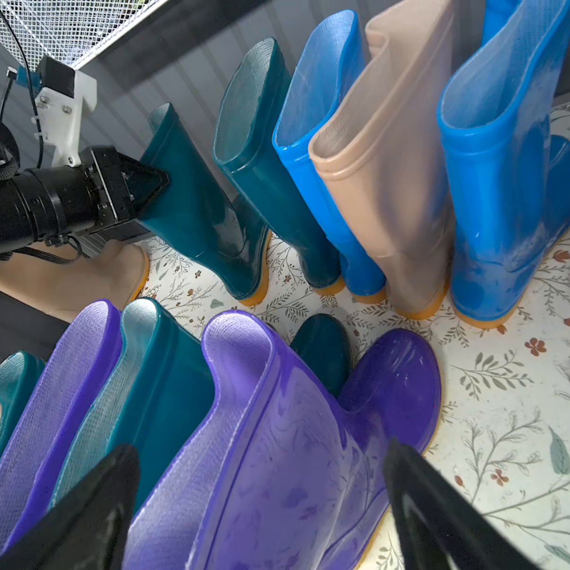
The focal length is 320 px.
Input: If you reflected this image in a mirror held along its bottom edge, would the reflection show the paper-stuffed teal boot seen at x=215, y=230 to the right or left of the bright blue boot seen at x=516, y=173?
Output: left
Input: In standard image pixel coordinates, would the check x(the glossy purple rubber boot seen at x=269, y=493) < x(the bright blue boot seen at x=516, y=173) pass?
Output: yes
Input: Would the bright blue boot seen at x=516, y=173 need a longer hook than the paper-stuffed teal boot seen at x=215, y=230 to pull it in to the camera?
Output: no
